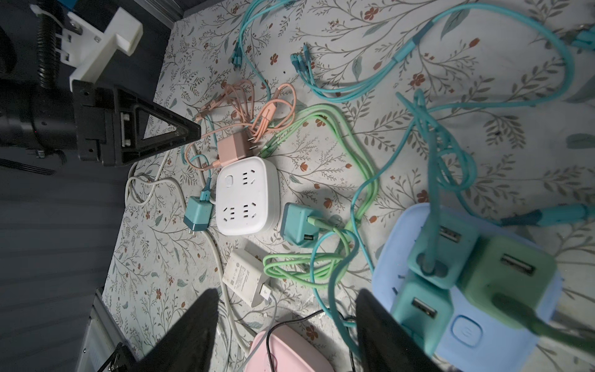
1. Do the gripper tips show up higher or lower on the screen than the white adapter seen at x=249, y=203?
lower
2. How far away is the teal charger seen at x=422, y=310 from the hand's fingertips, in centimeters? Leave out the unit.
9.1
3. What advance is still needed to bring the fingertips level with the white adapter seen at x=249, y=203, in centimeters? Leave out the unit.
17.3
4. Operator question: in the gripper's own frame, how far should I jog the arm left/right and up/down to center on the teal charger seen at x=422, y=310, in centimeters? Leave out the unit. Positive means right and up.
(8.2, -3.4)
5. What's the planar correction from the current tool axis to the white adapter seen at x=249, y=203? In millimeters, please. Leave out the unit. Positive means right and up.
(-48, -61)
